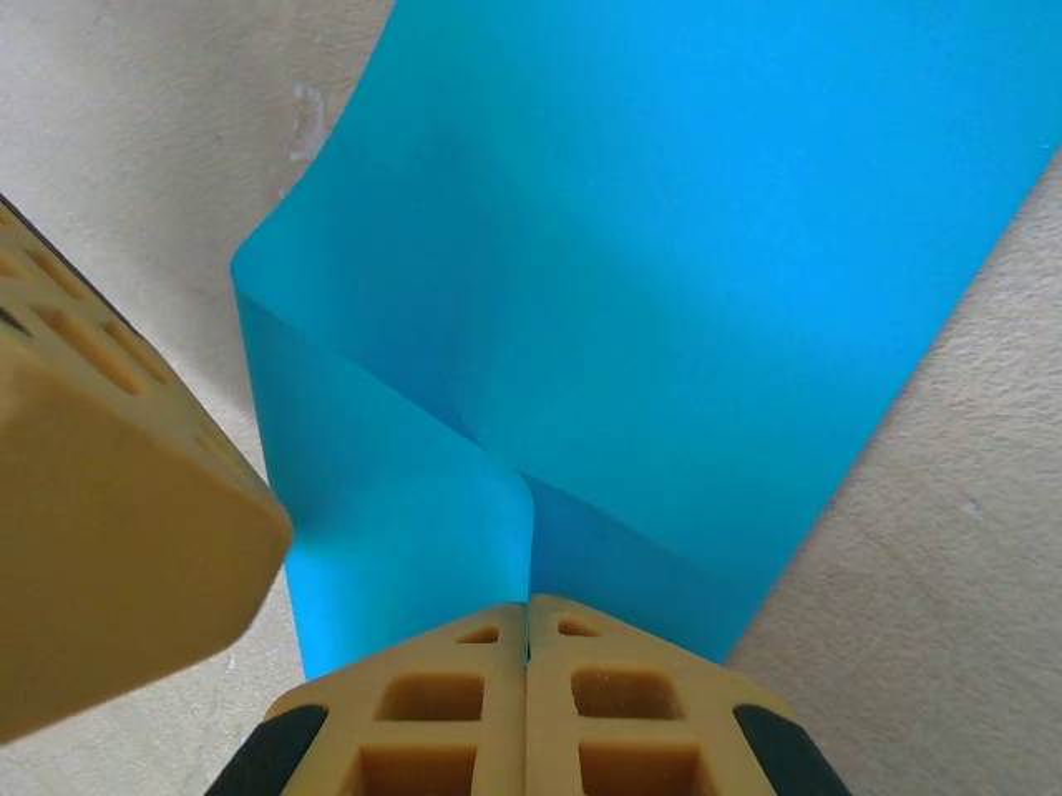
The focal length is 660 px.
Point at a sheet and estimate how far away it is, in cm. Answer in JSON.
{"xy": [664, 249], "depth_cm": 9.0}
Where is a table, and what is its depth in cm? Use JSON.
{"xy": [133, 133], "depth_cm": 13.6}
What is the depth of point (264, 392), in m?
0.117
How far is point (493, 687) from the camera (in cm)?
6.8
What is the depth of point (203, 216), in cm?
12.7
